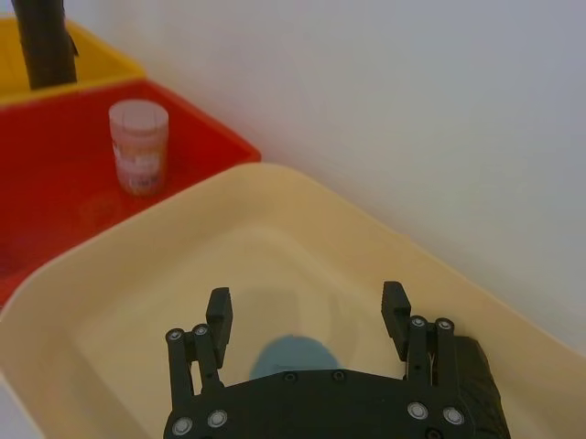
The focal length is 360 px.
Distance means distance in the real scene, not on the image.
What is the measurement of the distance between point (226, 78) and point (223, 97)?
23 mm

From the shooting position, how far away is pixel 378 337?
11.79 inches

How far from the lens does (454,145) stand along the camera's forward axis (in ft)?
0.959

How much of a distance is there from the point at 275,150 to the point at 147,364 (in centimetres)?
25.5

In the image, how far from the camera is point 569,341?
0.975 ft

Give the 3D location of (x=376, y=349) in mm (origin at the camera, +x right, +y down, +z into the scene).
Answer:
(67, 106, 292)

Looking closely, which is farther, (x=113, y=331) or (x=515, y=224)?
(x=515, y=224)

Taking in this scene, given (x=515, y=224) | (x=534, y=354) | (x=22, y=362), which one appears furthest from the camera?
(x=515, y=224)

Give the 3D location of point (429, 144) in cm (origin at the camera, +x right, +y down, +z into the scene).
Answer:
(11.5, -6.3, 30.5)

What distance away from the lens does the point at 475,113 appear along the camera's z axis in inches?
10.68

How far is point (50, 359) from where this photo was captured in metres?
0.216

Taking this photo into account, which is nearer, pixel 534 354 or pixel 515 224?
pixel 534 354

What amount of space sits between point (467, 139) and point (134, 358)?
0.973ft

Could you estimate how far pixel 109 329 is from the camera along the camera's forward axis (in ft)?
0.825

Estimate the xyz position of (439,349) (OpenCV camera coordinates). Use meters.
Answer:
(0.057, 0.052, 0.142)

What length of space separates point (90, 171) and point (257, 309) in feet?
0.719

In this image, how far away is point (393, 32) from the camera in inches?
11.13

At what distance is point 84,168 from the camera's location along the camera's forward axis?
0.354 metres

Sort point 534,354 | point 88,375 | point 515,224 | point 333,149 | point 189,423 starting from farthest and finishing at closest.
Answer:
point 333,149, point 515,224, point 534,354, point 88,375, point 189,423

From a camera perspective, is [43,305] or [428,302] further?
[428,302]

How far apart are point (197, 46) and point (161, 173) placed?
17.4 cm

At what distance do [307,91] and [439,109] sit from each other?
0.433 ft

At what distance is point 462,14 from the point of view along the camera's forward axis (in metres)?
0.247
